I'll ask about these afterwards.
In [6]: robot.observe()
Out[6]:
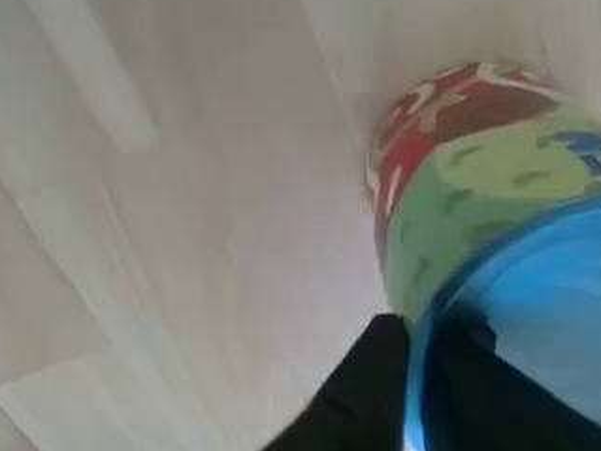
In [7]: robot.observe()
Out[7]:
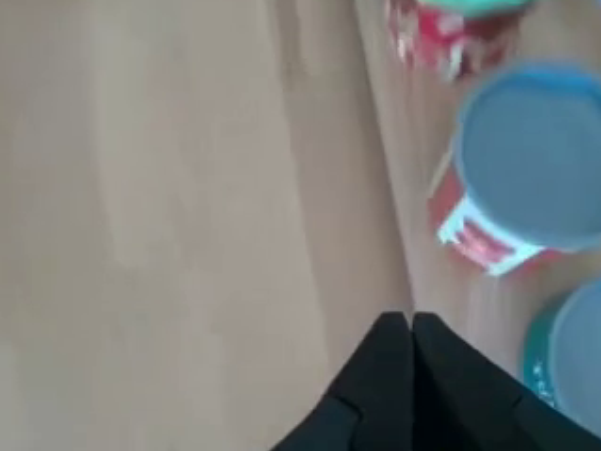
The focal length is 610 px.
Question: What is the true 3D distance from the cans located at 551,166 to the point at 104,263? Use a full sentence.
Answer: The distance from the cans located at 551,166 to the point at 104,263 is 21 cm.

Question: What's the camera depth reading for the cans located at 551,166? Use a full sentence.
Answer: Relative to the camera, the cans located at 551,166 sit at a depth of 20 cm.

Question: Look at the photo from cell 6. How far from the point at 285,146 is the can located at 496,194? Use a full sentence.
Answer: The vector from the can located at 496,194 to the point at 285,146 has a length of 8 cm.

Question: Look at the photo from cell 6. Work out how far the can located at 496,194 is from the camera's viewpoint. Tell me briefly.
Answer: The can located at 496,194 sits 9 cm from the camera.

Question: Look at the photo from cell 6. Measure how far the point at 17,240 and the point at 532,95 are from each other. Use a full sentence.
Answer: The direct distance between the point at 17,240 and the point at 532,95 works out to 14 cm.

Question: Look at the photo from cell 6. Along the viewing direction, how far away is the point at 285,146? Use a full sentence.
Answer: Along the camera's viewing axis, the point at 285,146 is 16 cm out.

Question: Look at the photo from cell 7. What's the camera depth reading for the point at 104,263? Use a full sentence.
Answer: The camera's distance to the point at 104,263 comes out to 30 cm.

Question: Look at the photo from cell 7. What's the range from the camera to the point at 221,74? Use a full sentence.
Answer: The estimated depth of the point at 221,74 from the camera is 32 cm.

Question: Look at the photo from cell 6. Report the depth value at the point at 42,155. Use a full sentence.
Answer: Looking through the camera, the point at 42,155 is about 16 cm away.

